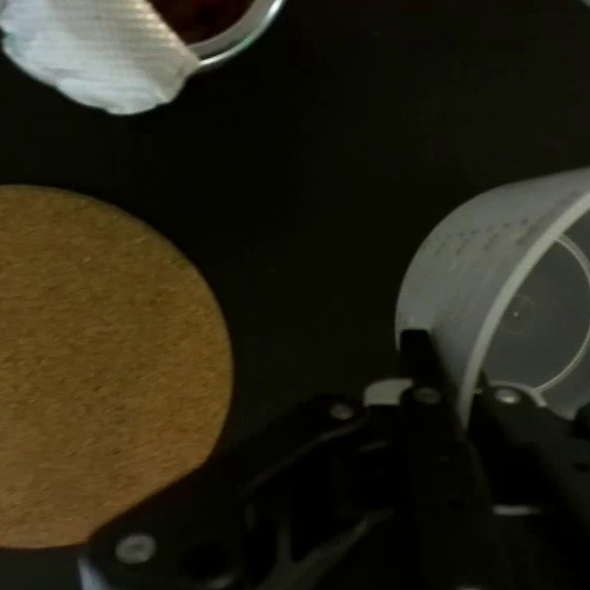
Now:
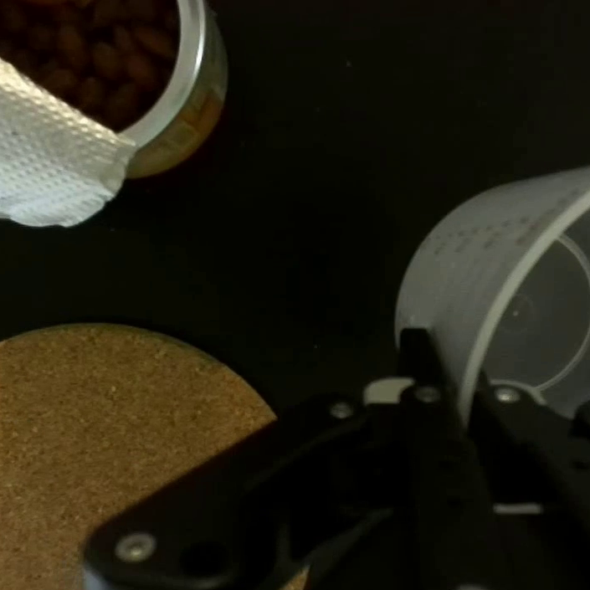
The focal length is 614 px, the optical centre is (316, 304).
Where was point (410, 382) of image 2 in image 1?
on the gripper
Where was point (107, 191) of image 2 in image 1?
[163, 95]
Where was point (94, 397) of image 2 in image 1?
[67, 262]
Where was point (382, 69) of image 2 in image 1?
[401, 53]
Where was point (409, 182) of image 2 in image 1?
[392, 157]
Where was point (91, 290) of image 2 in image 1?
[88, 164]
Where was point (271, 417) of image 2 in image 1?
[220, 319]
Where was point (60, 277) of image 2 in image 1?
[61, 143]
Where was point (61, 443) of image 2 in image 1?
[23, 294]
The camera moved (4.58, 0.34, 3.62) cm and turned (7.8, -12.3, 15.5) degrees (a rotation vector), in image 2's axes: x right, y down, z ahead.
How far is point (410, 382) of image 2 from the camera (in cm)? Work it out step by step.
In image 1: it moves with the camera, so can't triangulate
Estimated depth ≈ 14.1 cm
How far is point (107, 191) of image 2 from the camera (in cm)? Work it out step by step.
In image 1: (163, 95)
Lens distortion: small
Without the rotation = (163, 95) rotated by (-7.8, 12.3, -15.5) degrees = (263, 217)
Shift in x = 263 - 107 = 156 px
Pixels from centre = 263 - 316 = -53 px
Depth = (focal length × move right - pixels from centre × move ahead) / shift = (614 × 4.58 - (-53) × 3.62) / 156 = (2812.12 - (-191.86)) / 156 = 3003.98 / 156 = 19.3 cm
